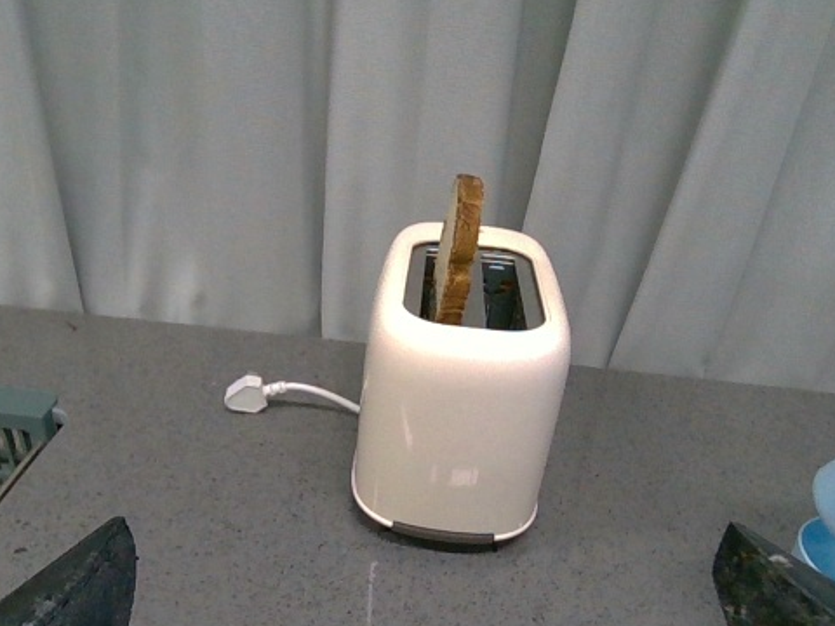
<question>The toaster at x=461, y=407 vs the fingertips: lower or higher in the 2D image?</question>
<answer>The toaster at x=461, y=407 is higher in the 2D image.</answer>
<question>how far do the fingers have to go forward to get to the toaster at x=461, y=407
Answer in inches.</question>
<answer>Around 11.3 in forward.</answer>
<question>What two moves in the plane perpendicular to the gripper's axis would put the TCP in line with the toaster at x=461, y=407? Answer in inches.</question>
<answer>It's 2.1 in right and 5.5 in down.</answer>
